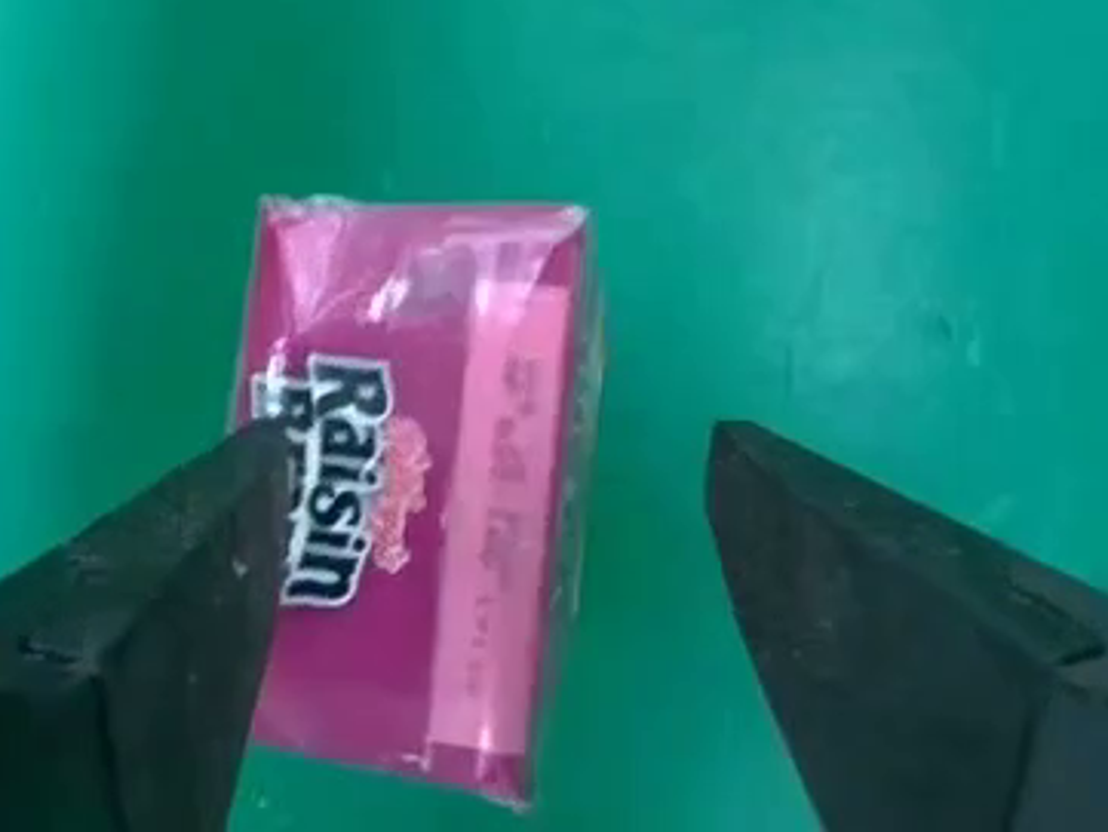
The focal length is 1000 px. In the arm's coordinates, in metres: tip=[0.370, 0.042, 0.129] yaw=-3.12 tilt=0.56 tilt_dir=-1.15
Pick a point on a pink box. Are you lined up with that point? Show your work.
Pink box: at (425, 489)
Going straight down, the gripper lands at: (514, 461)
Offset right in the picture ≈ -0.011 m
Offset up in the picture ≈ -0.003 m
Picture right, in the arm's axes = (cos(yaw), sin(yaw)) = (cos(-3.12), sin(-3.12)) = (-1.000, -0.022)
Picture up, in the arm's axes = (-sin(yaw), cos(yaw)) = (0.022, -1.000)
Move = offset right · picture right + offset up · picture up = -0.011 · (-1.000, -0.022) + (-0.003) · (0.022, -1.000) = (0.011, 0.003) m
Goal = tip + move = (0.370, 0.042) + (0.011, 0.003) = (0.381, 0.045) m
Length of the move = √(0.011² + 0.003²) = 0.011 m
Lined up (within 0.02 m)? 0.011 < 0.02, so yes
